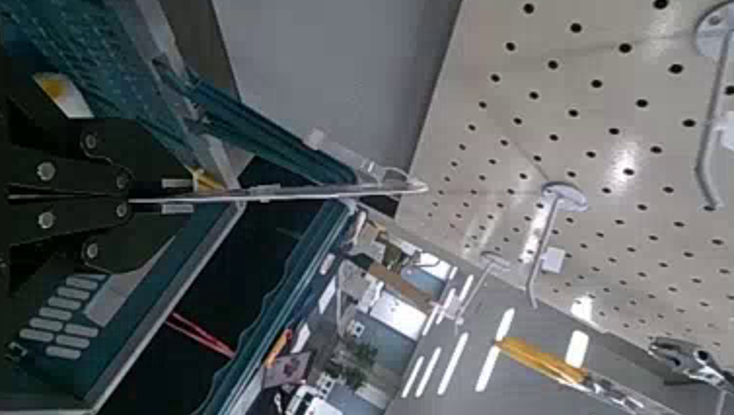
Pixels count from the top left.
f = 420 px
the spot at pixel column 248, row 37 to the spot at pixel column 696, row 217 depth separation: 0.14 m
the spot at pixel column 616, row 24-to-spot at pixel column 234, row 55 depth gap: 0.27 m
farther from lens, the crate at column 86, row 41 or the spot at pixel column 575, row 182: the spot at pixel column 575, row 182
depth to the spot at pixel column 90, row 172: 0.10 m
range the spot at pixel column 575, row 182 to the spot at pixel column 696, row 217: 0.08 m
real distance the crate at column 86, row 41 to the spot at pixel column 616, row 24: 0.30 m
